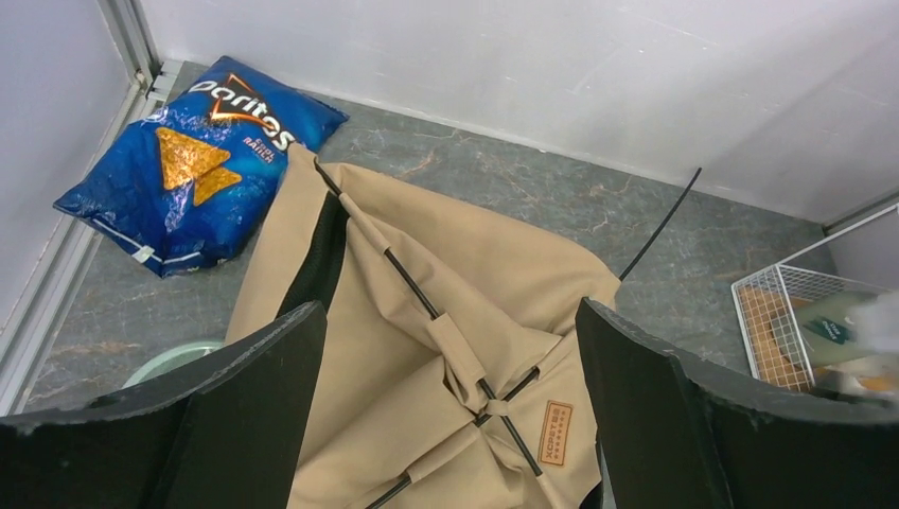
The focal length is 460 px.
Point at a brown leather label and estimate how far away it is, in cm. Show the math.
Position in the image: (557, 421)
Opposite edges: (550, 464), (560, 403)
Size in the image = sqrt((560 - 550)^2 + (464 - 403)^2) = 62 px
Real size ≈ 6.3 cm
Depth = focal length * real size / size in the image = 460 * 6.3 / 62 = 46.7 cm
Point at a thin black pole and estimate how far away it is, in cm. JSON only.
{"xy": [672, 211], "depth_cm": 74.9}
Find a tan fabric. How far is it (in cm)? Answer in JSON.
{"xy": [504, 276], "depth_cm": 52.6}
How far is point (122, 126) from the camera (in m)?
0.569
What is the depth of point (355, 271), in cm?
48.2
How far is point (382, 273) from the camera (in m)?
0.456
